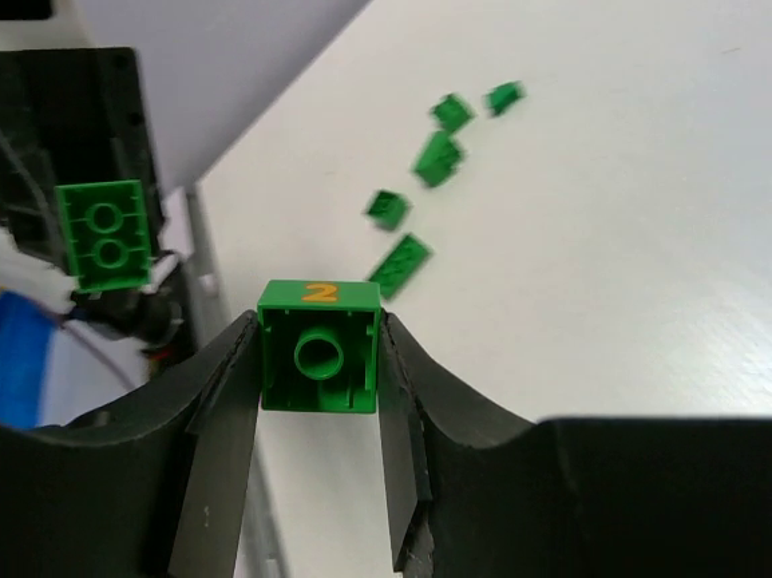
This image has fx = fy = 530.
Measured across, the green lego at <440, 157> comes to 4.8 cm.
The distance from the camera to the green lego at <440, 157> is 50.5 cm.
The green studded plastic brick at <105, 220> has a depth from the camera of 22.5 cm.
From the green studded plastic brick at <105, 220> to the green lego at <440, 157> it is 35.3 cm.
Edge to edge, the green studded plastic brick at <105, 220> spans 3.2 cm.
